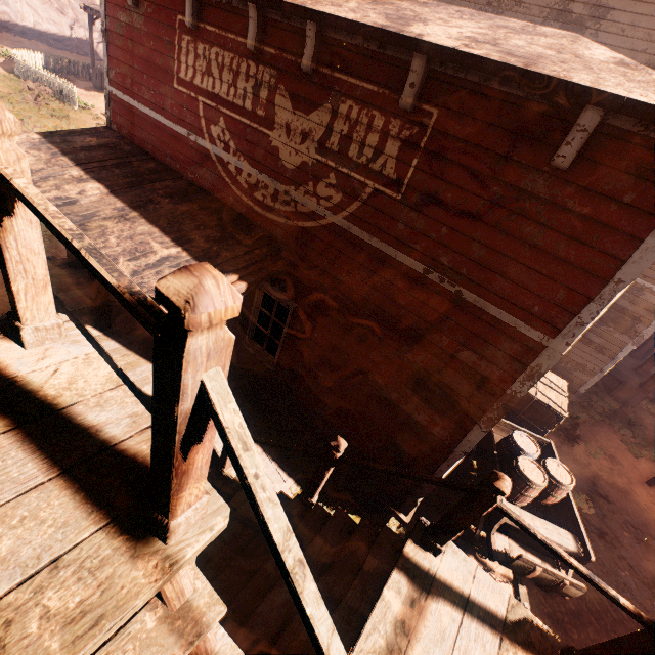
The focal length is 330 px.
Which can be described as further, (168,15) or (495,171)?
(168,15)

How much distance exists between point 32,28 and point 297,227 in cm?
3960

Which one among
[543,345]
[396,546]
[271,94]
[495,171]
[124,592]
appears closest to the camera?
[124,592]

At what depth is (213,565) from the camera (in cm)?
349

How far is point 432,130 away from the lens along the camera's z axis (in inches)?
148

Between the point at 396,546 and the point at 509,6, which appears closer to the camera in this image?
the point at 396,546

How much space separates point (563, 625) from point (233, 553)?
6869mm

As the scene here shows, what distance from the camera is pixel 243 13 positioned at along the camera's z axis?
472cm

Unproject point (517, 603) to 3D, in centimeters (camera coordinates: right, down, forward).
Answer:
(172, 251, 297)

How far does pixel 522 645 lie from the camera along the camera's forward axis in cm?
272

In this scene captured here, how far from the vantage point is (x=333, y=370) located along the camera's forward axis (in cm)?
583

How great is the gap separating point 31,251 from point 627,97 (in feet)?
13.9

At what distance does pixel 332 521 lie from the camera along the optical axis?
11.8 feet

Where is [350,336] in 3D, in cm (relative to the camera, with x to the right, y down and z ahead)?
(38, 14, 536)

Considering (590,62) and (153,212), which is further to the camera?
(153,212)

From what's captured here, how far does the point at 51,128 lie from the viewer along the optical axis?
1421 centimetres

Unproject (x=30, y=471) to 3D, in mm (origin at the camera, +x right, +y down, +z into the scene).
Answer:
(-1230, 595, 1354)

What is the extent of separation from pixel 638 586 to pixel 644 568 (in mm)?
743

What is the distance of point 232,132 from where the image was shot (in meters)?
5.51

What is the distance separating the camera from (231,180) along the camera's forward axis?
5859mm

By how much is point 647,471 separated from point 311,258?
533 inches

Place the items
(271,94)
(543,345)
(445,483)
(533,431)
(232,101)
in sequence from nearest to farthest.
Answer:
(445,483), (543,345), (271,94), (232,101), (533,431)

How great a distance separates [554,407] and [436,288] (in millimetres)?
7021
